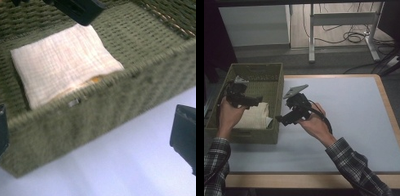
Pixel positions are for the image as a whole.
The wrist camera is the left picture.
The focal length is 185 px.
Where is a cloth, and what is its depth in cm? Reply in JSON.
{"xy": [64, 64], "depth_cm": 28.9}
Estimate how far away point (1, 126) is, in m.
0.084
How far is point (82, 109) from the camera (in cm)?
15.9
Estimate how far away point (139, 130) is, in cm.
24.9
